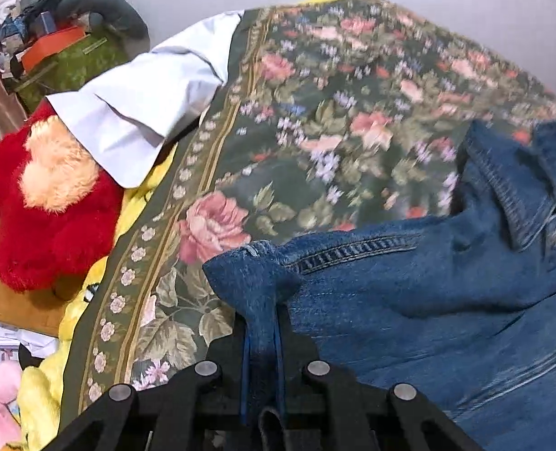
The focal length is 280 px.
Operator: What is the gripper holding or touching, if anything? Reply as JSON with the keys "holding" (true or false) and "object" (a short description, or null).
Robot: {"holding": true, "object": "blue denim garment"}
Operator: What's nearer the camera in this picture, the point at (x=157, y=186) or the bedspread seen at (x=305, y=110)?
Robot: the point at (x=157, y=186)
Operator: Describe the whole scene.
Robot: A black gripper at the bottom of the view is pinching part of a blue denim garment, which lies over a dark green fabric printed with pink flowers and leaves. To the left are a white cloth, a fuzzy red toy with a peach-coloured patch, and some soft yellow and pink items. The area at the top is plain and pale grey.
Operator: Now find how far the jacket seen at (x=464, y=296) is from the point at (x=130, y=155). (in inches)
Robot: 13.3 inches
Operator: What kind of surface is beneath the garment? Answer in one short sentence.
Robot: It is a dark green fabric with a floral print.
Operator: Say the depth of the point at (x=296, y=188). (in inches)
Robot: 7.8 inches
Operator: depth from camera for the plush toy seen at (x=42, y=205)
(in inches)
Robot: 8.4 inches
